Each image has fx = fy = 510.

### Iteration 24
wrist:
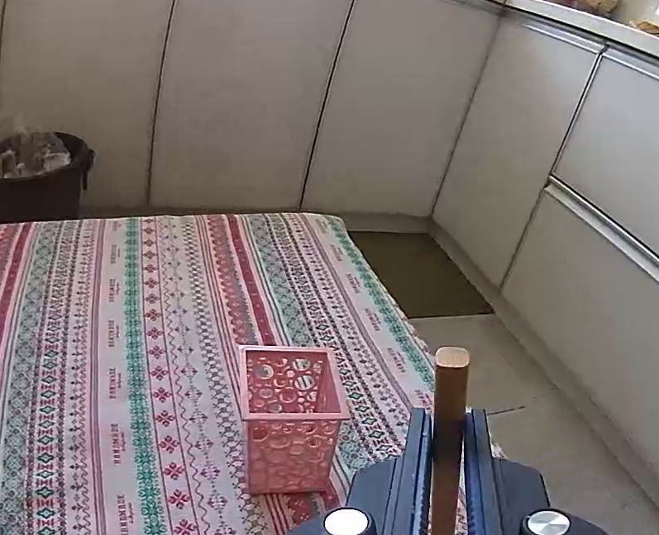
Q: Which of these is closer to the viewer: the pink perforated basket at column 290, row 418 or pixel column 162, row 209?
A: the pink perforated basket at column 290, row 418
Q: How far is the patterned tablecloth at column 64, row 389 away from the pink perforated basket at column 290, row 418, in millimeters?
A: around 246 millimeters
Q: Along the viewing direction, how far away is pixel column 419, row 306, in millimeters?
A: around 1212 millimeters

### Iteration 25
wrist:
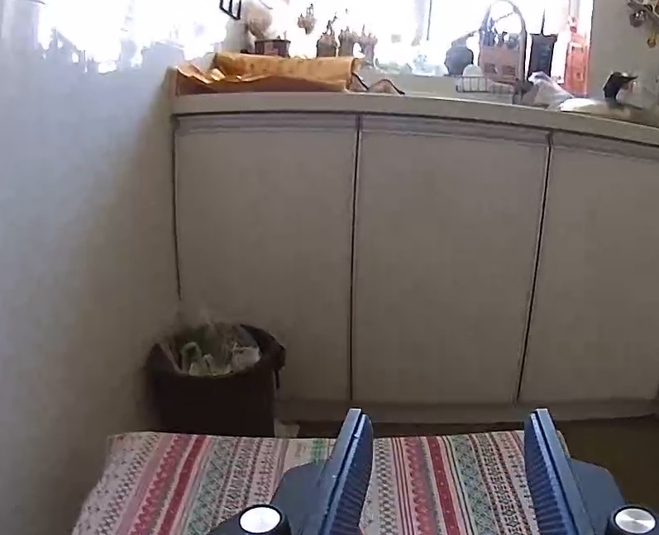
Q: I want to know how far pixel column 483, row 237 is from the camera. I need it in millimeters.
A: around 1027 millimeters
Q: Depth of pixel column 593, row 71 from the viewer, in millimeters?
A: around 1368 millimeters
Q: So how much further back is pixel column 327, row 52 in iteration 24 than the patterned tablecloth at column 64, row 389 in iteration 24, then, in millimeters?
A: around 682 millimeters
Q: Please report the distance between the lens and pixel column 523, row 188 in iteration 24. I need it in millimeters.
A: around 1091 millimeters
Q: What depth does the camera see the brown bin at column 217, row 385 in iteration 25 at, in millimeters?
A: around 874 millimeters
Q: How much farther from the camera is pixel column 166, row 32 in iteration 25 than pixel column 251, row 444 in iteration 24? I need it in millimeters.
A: 565 millimeters
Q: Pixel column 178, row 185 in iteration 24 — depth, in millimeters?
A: around 1187 millimeters
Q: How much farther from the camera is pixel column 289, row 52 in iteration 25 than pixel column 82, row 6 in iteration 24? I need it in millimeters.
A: 630 millimeters
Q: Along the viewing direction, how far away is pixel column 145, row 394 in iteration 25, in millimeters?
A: around 931 millimeters
